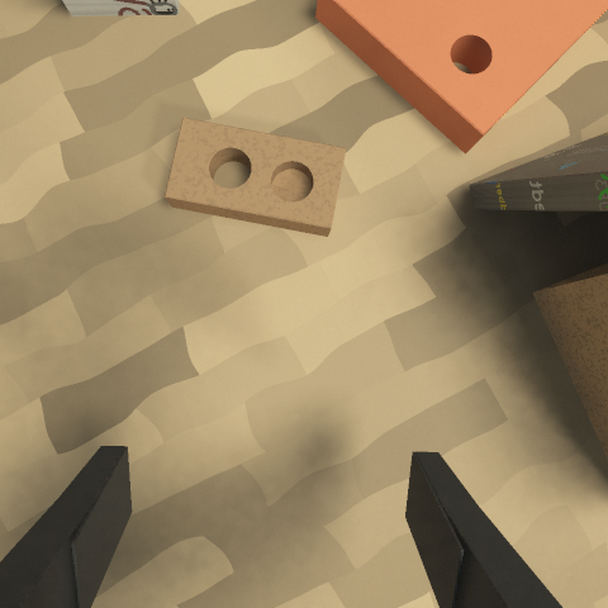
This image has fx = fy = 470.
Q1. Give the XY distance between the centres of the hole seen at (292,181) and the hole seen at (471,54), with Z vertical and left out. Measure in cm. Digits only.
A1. 8

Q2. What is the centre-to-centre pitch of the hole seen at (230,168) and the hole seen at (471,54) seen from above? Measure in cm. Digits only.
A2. 10

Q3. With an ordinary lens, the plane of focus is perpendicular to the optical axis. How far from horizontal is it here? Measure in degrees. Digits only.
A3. 7

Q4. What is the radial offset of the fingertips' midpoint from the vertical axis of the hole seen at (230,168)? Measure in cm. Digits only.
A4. 11

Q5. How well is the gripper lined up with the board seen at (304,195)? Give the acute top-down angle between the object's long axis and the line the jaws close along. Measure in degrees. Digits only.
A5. 10

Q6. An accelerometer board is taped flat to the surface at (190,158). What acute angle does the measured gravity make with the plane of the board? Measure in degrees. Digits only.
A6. 90

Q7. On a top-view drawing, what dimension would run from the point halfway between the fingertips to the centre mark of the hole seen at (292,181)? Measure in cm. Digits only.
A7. 10

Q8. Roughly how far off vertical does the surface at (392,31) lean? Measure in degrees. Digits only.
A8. 90

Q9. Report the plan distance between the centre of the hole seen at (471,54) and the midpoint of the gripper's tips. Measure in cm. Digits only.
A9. 17

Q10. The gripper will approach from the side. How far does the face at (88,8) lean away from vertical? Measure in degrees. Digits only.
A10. 0

